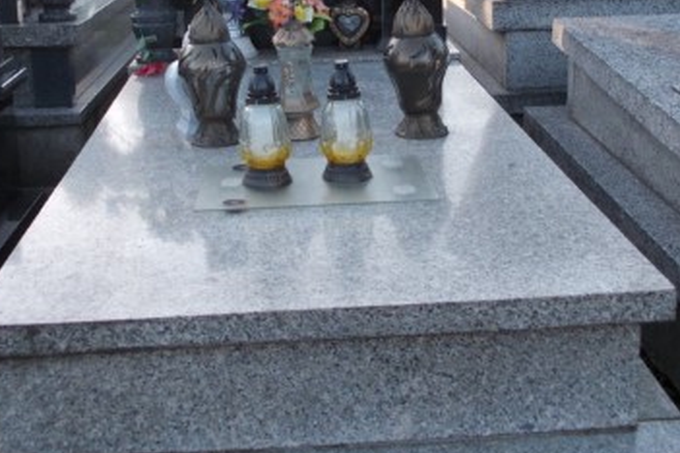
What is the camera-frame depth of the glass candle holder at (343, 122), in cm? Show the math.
Opposite edges: (345, 59), (345, 187)
Physical size across the line of sight ≈ 23.2 cm
Apparent size = 187 − 59 = 128 px
Focal length ≈ 1000 px
Depth = focal length × physical size / apparent size = 1000 × 23.2 / 128 = 181.2 cm
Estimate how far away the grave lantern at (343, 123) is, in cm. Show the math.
Opposite edges: (343, 59), (348, 187)
Physical size across the line of sight ≈ 23.3 cm
Apparent size = √((348 − 343)² + (187 − 59)²) = 128 px
Depth = focal length × physical size / apparent size = 1000 × 23.3 / 128 = 182.0 cm
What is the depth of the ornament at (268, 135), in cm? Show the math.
Opposite edges: (259, 64), (270, 192)
Physical size across the line of sight ≈ 24.8 cm
Apparent size = √((270 − 259)² + (192 − 64)²) = 128 px
Depth = focal length × physical size / apparent size = 1000 × 24.8 / 128 = 193.8 cm
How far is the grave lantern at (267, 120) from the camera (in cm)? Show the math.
Opposite edges: (256, 65), (271, 192)
Physical size across the line of sight ≈ 24.6 cm
Apparent size = √((271 − 256)² + (192 − 65)²) = 128 px
Depth = focal length × physical size / apparent size = 1000 × 24.6 / 128 = 192.2 cm
